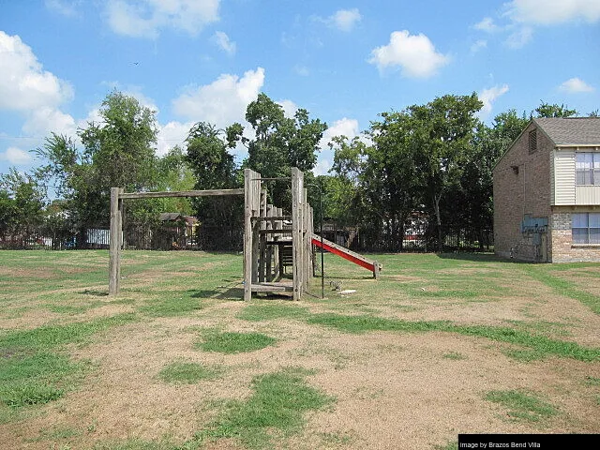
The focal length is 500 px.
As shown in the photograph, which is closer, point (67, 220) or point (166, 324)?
point (166, 324)

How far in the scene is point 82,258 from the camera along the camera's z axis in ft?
89.3

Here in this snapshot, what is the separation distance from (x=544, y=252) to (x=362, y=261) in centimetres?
1249

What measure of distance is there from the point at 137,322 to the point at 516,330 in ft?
21.0

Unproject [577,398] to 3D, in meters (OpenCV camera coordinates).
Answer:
(2.70, 1.69, 4.85)

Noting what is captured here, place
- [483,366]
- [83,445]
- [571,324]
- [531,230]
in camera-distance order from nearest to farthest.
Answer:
[83,445] < [483,366] < [571,324] < [531,230]

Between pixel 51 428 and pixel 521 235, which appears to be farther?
pixel 521 235

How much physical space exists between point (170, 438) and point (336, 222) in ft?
111

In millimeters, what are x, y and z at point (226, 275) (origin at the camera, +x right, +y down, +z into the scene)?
(-2673, 1822, 18156)

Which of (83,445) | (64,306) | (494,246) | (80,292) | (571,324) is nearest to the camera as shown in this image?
(83,445)

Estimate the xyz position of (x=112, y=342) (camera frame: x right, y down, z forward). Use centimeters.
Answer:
(-279, 174, 741)

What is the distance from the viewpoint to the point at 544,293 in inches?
502

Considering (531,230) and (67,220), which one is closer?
(531,230)

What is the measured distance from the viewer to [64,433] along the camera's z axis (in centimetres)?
419

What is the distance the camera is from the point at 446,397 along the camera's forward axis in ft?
16.1

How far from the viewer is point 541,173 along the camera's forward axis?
81.4ft

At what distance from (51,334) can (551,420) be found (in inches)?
278

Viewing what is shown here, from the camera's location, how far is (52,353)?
22.1ft

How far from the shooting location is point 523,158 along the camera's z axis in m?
27.1

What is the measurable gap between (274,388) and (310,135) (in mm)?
30372

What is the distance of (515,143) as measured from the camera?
2834 centimetres

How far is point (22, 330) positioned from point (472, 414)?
23.5 ft

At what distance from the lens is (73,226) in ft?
132
